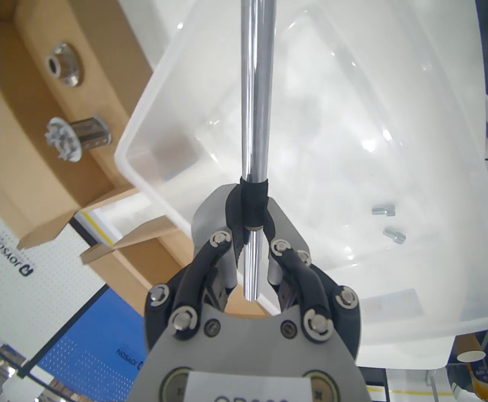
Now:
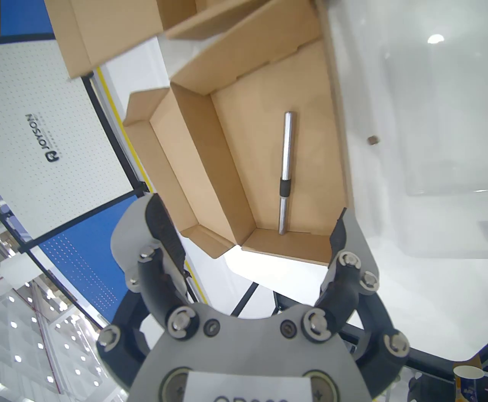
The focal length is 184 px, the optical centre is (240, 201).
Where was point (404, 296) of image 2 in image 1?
hidden
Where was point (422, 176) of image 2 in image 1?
[313, 258]
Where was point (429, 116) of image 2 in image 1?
[293, 223]
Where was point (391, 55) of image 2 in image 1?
hidden
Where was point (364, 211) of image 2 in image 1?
hidden
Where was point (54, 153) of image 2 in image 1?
[27, 266]
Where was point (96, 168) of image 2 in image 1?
[73, 265]
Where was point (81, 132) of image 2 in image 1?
hidden
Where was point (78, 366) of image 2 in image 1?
out of view
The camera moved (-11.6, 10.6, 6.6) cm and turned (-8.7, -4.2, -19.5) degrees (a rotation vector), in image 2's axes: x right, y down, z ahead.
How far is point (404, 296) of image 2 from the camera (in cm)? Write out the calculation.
Same point in image 1: hidden, so can't triangulate
Estimated depth: about 28.9 cm
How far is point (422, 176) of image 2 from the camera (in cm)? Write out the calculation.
Same point in image 1: (313, 258)
Lens distortion: too large to triangulate
Estimated depth: about 20.1 cm
